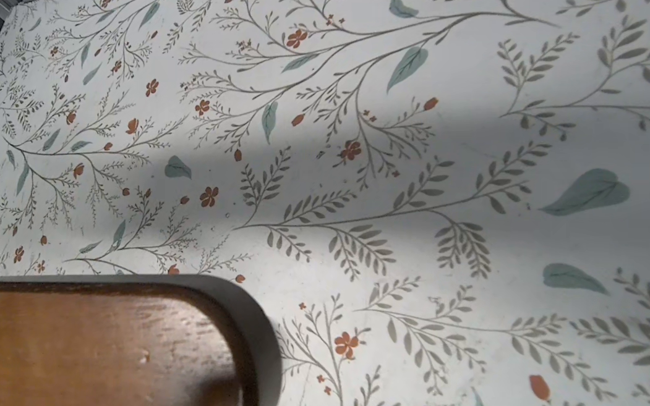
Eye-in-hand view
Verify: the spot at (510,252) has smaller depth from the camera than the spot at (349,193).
yes
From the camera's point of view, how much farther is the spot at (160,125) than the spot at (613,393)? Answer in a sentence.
The additional distance from the camera to the spot at (160,125), beyond the spot at (613,393), is 14.9 cm.
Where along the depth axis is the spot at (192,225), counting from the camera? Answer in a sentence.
From where the picture was taken, the spot at (192,225) is about 30.5 cm away.
